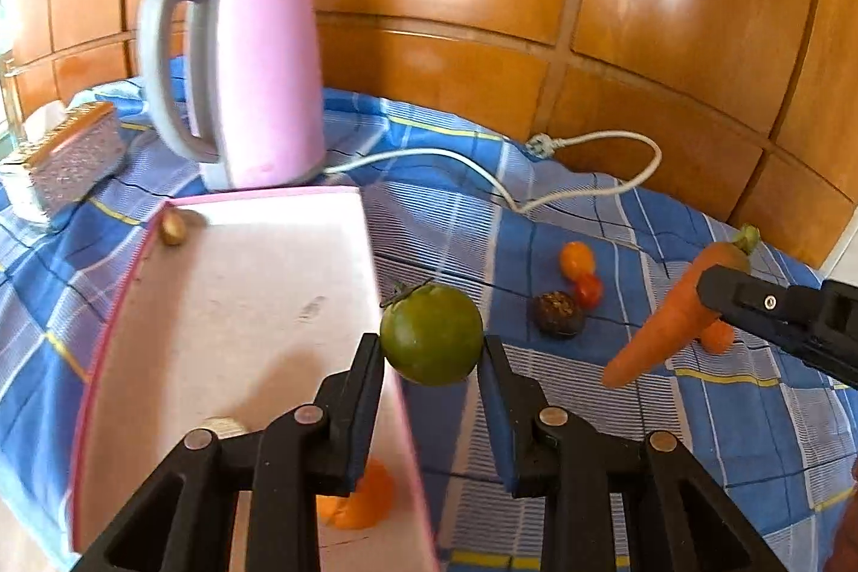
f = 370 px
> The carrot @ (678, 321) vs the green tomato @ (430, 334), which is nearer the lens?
It looks like the green tomato is nearer.
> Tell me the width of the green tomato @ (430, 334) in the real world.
Best guess: 3.1 cm.
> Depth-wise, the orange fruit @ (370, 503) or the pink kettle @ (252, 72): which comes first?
The orange fruit.
